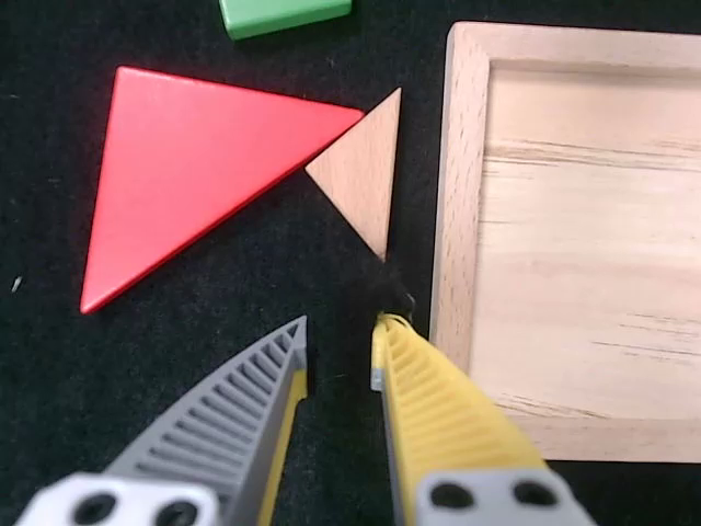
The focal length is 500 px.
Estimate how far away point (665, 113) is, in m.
0.143
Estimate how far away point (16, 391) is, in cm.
14.3
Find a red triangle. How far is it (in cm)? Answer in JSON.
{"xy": [186, 175], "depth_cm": 13.2}
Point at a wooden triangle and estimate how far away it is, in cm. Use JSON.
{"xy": [362, 182], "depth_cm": 13.6}
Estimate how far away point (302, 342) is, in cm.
11.8
